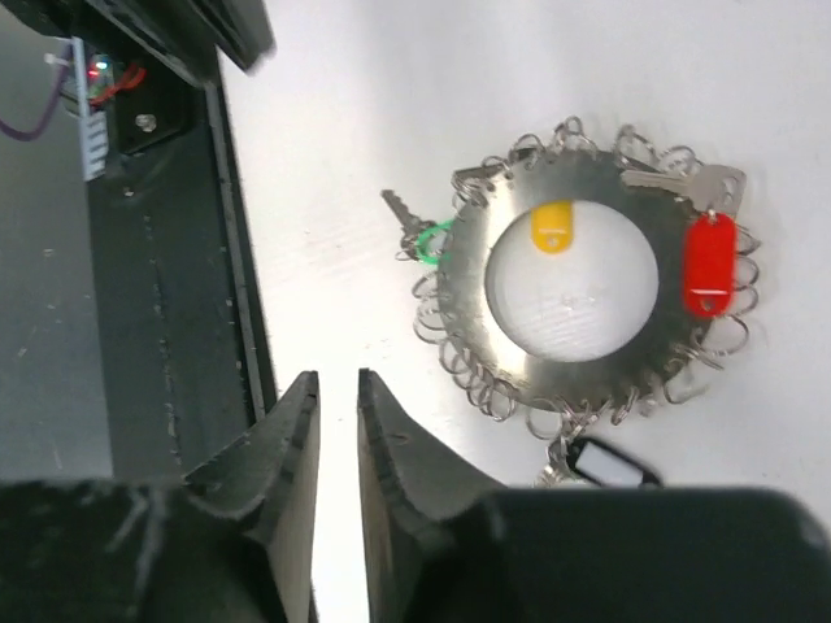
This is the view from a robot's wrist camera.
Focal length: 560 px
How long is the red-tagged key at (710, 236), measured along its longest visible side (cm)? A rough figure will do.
5 centimeters
